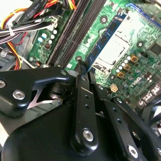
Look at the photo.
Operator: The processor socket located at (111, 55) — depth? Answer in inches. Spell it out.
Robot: Nine inches
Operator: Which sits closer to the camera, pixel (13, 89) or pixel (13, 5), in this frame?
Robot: Pixel (13, 89)
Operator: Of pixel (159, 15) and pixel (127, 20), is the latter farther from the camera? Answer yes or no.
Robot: Yes
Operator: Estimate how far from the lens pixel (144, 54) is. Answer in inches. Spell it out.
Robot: Nine inches
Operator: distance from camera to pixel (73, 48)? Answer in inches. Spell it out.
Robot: Nine inches
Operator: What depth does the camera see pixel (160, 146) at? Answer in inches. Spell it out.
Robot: Three inches
